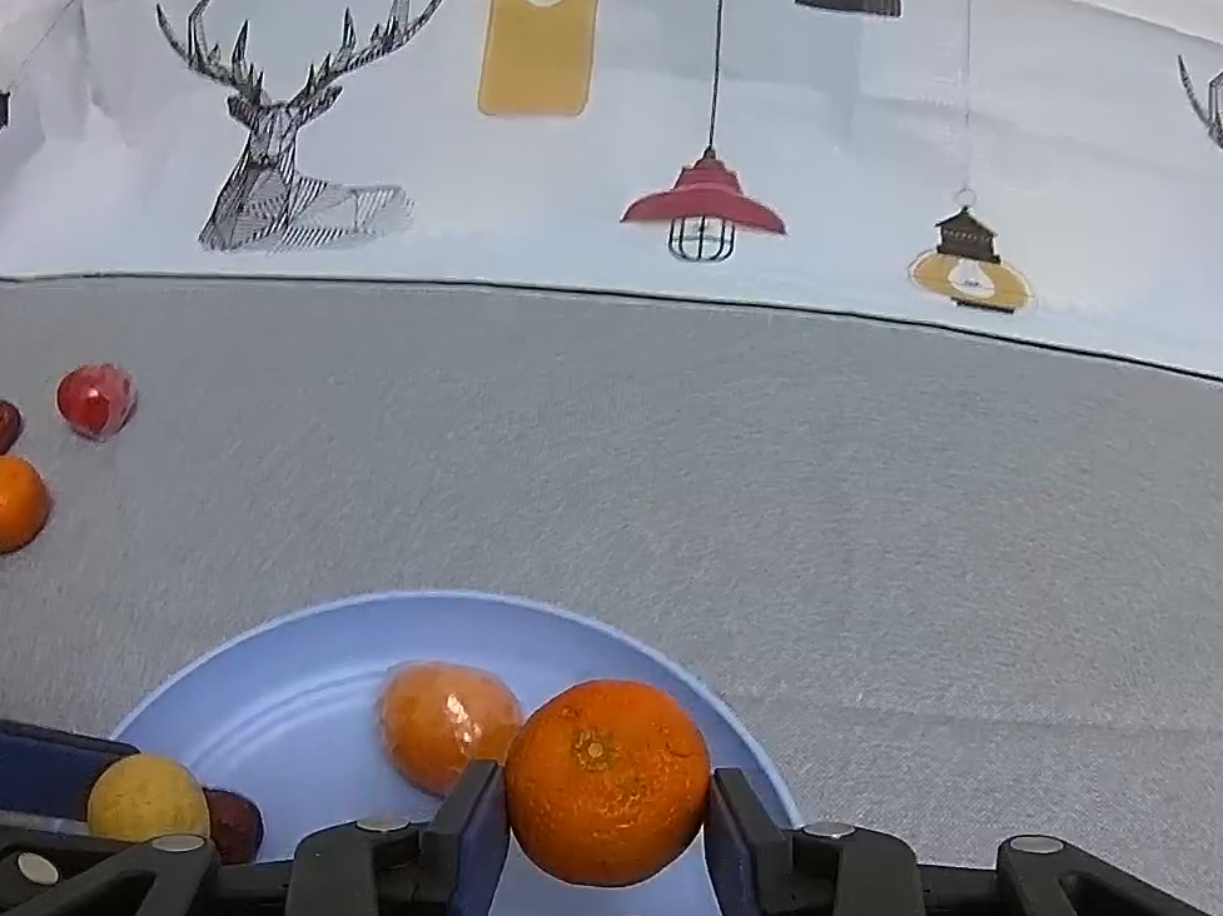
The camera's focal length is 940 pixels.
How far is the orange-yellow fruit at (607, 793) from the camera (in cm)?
14.7
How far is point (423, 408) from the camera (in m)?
0.370
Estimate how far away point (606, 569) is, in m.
0.312
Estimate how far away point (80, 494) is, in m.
0.338
